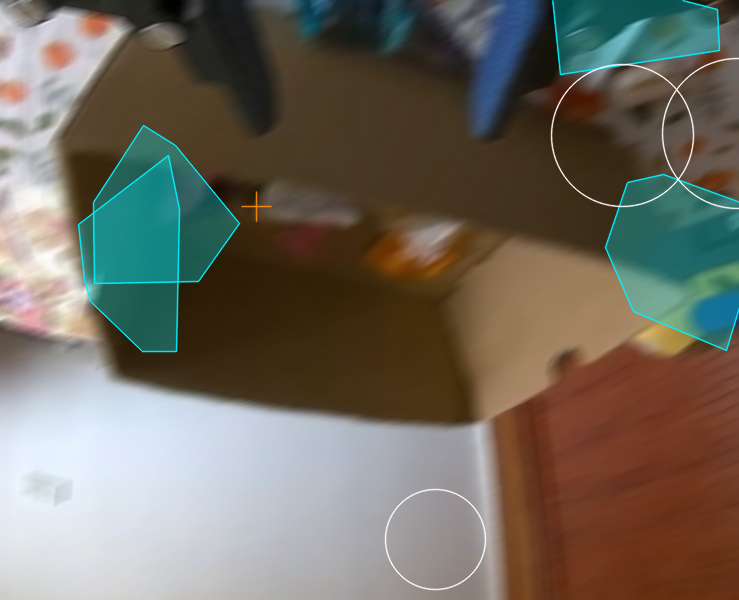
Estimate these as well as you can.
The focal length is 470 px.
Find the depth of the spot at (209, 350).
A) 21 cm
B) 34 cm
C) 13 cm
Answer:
B
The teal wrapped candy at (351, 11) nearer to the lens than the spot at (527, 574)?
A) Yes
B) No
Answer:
A
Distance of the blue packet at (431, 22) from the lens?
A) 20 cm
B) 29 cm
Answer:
A
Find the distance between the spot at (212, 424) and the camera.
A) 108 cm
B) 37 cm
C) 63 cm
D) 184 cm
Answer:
D
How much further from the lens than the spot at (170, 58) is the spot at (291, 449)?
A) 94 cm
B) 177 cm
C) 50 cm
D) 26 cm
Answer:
B
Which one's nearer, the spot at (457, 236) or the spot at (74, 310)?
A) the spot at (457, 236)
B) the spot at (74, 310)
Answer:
A
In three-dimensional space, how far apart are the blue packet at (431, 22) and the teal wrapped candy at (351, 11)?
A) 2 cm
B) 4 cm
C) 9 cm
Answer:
B
